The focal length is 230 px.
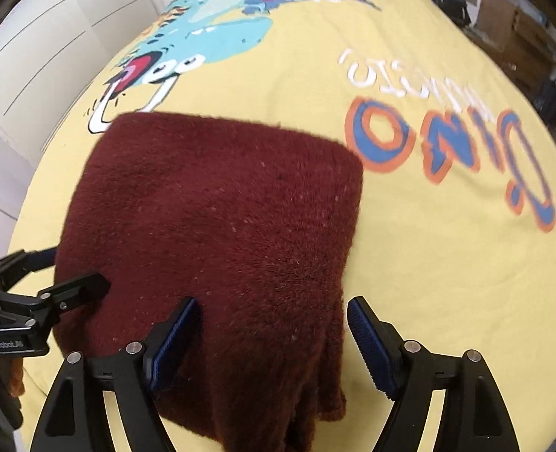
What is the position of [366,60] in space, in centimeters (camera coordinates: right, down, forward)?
(14.2, -27.0, 28.8)

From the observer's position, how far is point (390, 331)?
0.264ft

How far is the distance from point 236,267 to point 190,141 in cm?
10.8

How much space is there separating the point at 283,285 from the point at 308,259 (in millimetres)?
19

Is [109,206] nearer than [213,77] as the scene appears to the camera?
Yes

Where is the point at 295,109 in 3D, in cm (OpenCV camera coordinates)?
(2.1, -13.9, 25.1)

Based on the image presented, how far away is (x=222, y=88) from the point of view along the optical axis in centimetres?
29.4

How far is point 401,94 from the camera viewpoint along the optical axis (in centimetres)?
24.7

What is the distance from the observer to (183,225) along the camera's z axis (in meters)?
0.133

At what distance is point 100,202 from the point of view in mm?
144

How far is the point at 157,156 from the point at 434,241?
24.3cm

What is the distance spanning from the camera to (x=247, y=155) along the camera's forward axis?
152 millimetres

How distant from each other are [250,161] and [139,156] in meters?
0.094

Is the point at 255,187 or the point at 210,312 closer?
the point at 210,312

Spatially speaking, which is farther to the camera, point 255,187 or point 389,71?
point 389,71

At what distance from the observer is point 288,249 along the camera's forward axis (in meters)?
0.122

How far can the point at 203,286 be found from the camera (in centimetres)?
12.0

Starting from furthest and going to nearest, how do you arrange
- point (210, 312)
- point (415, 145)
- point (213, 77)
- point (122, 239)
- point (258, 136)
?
point (213, 77) > point (415, 145) > point (258, 136) > point (122, 239) > point (210, 312)

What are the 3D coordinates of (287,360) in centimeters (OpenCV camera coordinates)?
(0.5, 6.6, 10.0)

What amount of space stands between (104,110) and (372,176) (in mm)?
549

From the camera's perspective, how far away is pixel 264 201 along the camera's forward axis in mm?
135

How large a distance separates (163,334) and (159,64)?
0.582 metres

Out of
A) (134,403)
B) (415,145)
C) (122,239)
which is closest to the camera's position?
(134,403)
